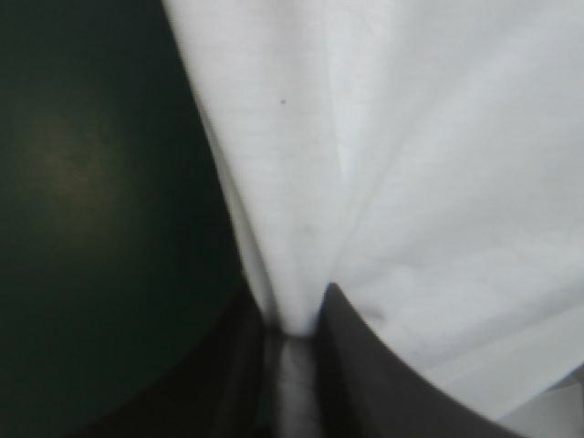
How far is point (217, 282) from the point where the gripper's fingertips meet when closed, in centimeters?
5.4

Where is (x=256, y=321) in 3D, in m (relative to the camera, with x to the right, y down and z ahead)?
(-0.007, 0.027, 0.096)

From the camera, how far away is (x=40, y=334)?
0.547ft

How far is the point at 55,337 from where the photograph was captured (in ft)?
0.549

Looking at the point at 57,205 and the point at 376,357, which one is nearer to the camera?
the point at 376,357

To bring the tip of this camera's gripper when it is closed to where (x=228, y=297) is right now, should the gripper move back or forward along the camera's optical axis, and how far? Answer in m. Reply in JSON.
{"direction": "forward", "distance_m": 0.048}

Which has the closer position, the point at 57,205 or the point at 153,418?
the point at 153,418

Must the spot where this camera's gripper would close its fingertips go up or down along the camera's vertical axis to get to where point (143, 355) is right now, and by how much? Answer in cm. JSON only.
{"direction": "down", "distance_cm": 2.9}

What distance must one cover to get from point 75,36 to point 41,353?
0.114 m

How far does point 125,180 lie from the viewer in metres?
0.155

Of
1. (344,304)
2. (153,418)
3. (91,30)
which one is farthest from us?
(91,30)

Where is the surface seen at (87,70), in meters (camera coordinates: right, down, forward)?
(-0.064, -0.040, 0.145)

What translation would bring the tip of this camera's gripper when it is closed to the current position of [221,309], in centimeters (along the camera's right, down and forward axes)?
(-2.7, 1.1, 4.9)

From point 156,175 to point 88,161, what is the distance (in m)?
0.022

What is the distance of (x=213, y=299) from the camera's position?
0.551ft

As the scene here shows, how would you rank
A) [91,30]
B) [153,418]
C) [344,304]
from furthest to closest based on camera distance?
1. [91,30]
2. [344,304]
3. [153,418]

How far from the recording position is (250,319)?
95 mm

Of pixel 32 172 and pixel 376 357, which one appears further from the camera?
pixel 32 172

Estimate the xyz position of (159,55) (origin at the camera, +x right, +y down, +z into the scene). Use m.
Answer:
(-0.041, -0.045, 0.145)

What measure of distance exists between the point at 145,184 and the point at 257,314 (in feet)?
0.254

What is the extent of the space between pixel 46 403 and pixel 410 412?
0.162 m

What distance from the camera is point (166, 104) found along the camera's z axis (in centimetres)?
14.9

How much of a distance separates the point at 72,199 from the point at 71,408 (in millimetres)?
84

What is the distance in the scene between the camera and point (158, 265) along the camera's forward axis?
16.3 cm

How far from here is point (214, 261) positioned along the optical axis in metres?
0.164

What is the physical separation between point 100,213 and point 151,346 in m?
0.054

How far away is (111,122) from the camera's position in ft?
0.490
